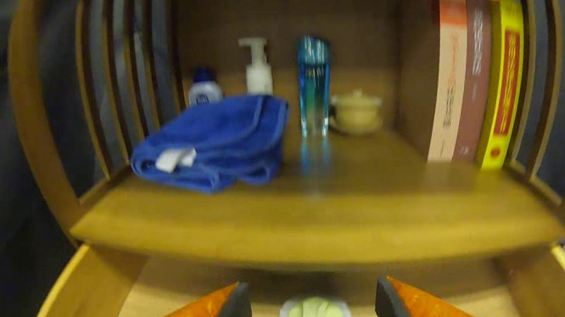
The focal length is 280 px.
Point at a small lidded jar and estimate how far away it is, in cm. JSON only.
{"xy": [356, 111], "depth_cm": 42.7}
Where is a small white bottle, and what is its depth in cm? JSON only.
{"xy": [204, 89], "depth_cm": 44.8}
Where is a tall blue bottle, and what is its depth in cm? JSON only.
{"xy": [313, 84], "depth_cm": 43.4}
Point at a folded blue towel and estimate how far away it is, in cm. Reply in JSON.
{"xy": [214, 150], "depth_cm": 30.0}
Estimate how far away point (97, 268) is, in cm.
23.6
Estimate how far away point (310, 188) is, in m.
0.311
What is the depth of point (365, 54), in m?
0.455
